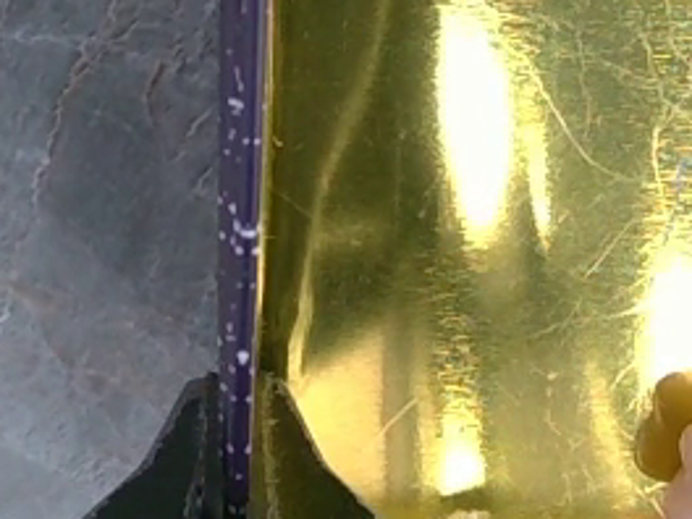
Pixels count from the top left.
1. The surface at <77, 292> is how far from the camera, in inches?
around 6.2 inches
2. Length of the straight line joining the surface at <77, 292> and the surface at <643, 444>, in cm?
around 9.4 centimeters
